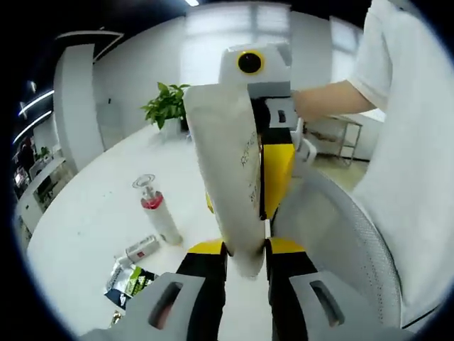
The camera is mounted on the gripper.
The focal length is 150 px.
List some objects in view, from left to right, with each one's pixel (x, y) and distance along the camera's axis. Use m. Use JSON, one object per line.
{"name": "small white tube", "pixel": [149, 245], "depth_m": 0.250}
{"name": "green potted plant", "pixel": [168, 106], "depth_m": 0.768}

